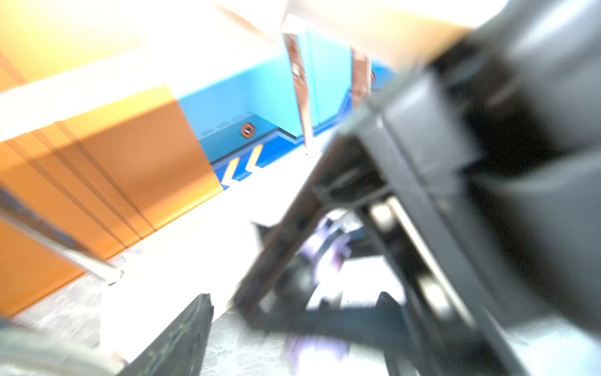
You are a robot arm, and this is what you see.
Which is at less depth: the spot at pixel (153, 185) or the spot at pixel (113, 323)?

The spot at pixel (113, 323).

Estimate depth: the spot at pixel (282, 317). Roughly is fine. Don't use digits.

Seven centimetres.

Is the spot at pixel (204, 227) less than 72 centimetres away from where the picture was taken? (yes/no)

Yes.

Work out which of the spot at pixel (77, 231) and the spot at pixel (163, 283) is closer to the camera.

The spot at pixel (163, 283).

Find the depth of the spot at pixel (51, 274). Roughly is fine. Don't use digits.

Forty-eight centimetres.

